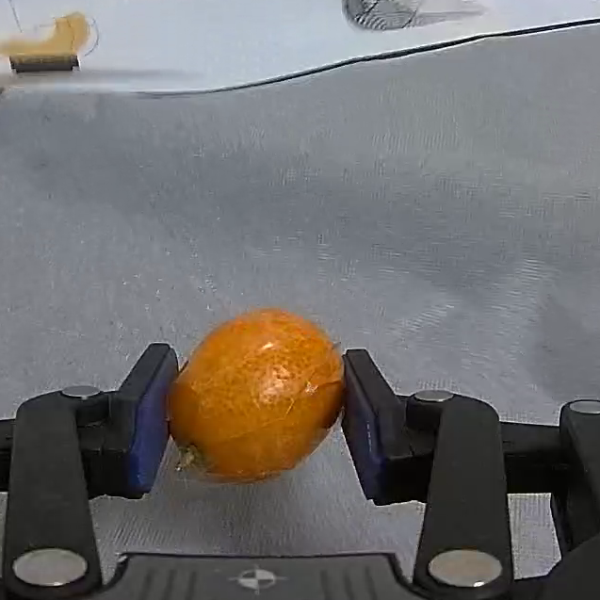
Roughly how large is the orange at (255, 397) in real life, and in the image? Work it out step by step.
Real size ~ 3.3 cm
Opposite edges: (197, 461), (319, 328)
Size in pixels = sqrt((319 - 197)**2 + (461 - 328)**2) = 180 px
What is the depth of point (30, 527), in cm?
6.4
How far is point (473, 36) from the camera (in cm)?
43.1
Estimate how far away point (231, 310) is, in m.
0.221
